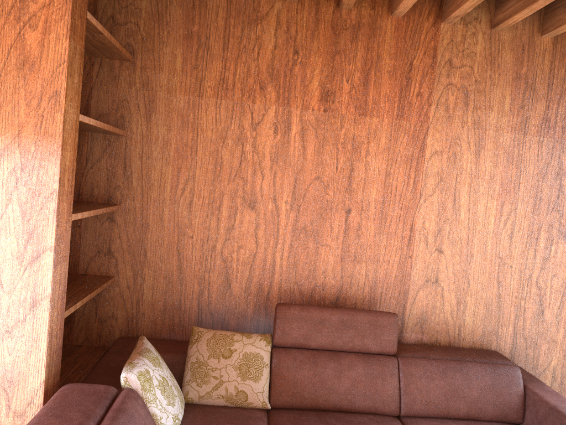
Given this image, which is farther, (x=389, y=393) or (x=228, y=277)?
(x=228, y=277)

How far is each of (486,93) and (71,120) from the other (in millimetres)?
2080

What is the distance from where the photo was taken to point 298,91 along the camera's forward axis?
2.58 m

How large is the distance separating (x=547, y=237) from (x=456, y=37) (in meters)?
1.22

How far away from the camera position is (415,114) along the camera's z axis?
2.63 metres

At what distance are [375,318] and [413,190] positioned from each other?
72 centimetres

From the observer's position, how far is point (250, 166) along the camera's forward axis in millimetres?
2585

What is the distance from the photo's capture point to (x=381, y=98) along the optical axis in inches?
103

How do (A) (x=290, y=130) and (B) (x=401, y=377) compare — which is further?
(A) (x=290, y=130)

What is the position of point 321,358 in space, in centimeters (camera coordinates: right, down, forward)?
(15, 70, 239)

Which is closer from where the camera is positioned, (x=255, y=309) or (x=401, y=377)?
(x=401, y=377)

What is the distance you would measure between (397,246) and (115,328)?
61.9 inches

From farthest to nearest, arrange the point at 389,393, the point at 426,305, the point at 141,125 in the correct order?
the point at 426,305, the point at 141,125, the point at 389,393

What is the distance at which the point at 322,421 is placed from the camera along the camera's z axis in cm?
219

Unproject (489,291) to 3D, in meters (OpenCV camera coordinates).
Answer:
(1.11, 0.42, 2.74)

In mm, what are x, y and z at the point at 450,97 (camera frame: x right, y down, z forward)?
(858, -637, 2642)

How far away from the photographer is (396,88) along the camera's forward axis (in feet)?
8.58

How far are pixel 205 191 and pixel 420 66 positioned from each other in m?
1.32

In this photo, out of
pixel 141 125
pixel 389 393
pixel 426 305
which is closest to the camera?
pixel 389 393

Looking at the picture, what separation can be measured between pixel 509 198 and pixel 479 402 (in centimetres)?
109

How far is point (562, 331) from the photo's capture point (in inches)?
110

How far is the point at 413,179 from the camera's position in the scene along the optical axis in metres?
2.66

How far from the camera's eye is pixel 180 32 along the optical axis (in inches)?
98.7
